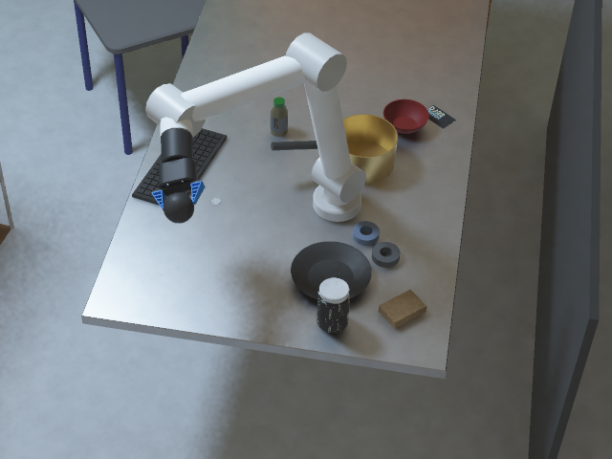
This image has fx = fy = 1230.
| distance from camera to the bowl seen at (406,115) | 3.38 m. |
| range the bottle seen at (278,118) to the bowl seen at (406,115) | 0.37 m. |
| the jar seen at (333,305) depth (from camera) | 2.77 m. |
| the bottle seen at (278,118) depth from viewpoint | 3.27 m. |
